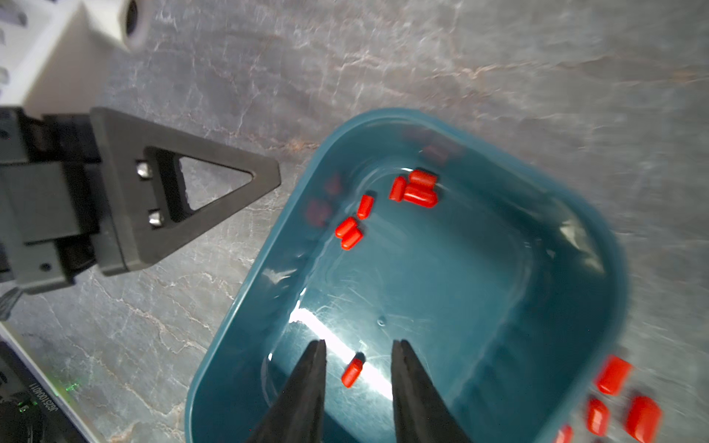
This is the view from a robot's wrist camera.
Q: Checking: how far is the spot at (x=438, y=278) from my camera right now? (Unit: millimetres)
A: Approx. 183 millimetres
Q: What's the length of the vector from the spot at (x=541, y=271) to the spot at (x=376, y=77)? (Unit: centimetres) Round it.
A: Approx. 18 centimetres
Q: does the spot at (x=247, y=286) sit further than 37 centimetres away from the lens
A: No
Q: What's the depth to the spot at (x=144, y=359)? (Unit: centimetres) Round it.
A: Approx. 25 centimetres
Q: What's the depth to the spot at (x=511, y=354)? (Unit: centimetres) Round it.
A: Approx. 16 centimetres
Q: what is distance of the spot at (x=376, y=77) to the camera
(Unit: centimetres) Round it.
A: Approx. 20 centimetres
